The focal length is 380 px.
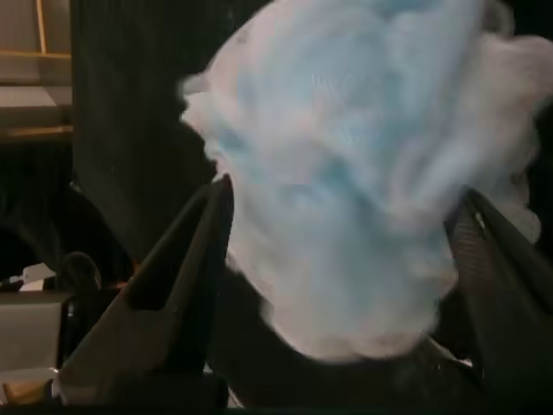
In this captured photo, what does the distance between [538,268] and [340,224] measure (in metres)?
0.060

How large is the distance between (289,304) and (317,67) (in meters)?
0.086

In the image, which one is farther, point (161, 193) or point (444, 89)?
point (161, 193)

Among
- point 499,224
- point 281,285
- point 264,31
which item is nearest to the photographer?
point 499,224

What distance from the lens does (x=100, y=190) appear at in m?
0.526

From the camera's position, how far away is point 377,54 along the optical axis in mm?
108

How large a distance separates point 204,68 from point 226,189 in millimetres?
206

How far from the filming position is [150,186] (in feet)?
1.365

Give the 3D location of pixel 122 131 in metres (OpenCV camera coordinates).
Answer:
(-0.171, -0.085, 0.436)

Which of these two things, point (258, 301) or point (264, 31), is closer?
point (264, 31)

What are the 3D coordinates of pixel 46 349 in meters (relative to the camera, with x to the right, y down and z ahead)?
(-0.207, 0.129, 0.353)

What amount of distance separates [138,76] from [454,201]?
0.348 meters

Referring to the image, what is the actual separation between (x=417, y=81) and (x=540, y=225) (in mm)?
94

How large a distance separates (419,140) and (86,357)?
0.332 ft

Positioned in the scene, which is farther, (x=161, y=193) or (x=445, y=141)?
(x=161, y=193)

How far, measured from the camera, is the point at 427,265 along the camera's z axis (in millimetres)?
127

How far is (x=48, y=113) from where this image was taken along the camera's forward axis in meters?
1.906

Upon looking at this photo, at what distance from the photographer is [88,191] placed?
566mm

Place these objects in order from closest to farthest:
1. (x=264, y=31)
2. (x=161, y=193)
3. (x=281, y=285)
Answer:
(x=264, y=31) → (x=281, y=285) → (x=161, y=193)

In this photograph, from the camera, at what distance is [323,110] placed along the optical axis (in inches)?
4.46

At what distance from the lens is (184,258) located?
3.85 inches

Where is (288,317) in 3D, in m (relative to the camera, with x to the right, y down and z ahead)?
(0.005, 0.043, 0.146)

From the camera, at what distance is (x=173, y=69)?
331 millimetres
